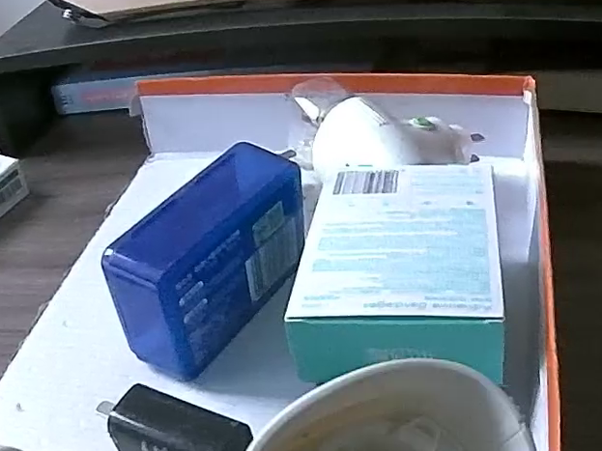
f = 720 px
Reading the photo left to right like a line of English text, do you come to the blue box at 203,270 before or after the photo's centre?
before
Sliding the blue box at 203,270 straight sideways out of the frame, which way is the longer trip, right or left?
right
